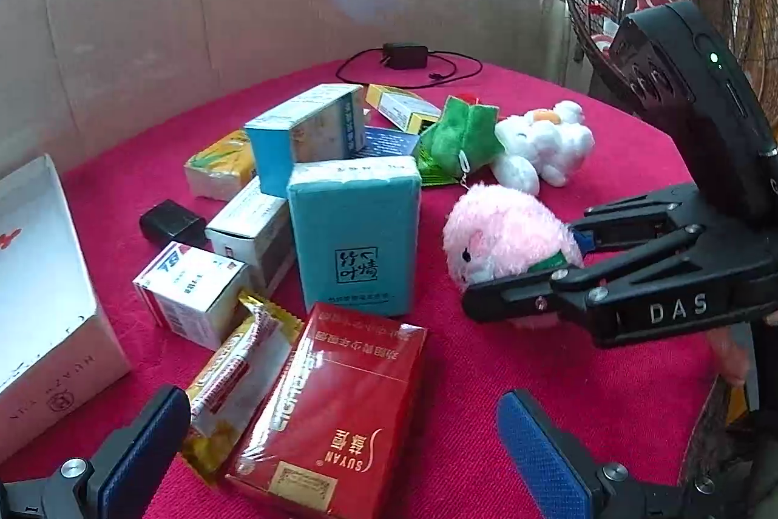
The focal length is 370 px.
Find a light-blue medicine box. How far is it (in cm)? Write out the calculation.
Pixel: (352, 210)
Opposite edges: (294, 236), (416, 236)
Size in the image = 416 - 294 = 122 px
Actual size: about 5.0 cm
Distance = focal length * actual size / size in the image = 370 * 5.0 / 122 = 15.2 cm
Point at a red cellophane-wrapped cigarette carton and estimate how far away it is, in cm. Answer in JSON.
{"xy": [321, 448], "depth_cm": 11.6}
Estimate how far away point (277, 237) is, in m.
0.18
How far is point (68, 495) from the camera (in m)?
0.06
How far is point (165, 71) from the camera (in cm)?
37.6
